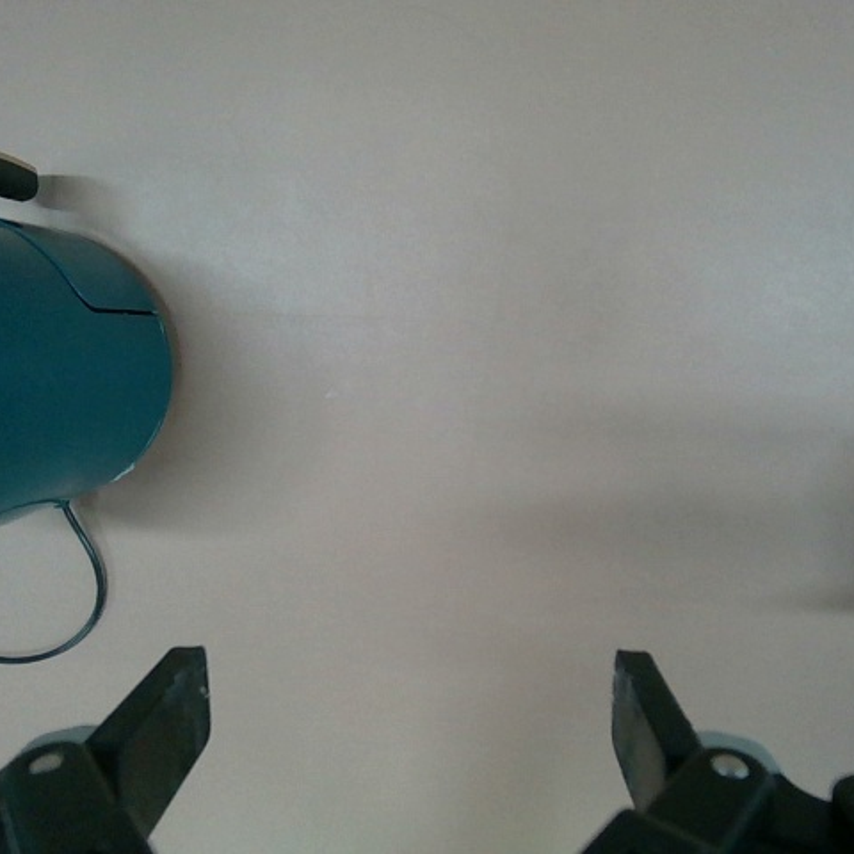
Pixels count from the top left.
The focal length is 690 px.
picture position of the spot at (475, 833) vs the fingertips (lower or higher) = lower
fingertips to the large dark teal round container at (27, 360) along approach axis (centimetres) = 24
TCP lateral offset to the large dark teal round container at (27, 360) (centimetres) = left: 24
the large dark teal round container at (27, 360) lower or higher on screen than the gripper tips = higher
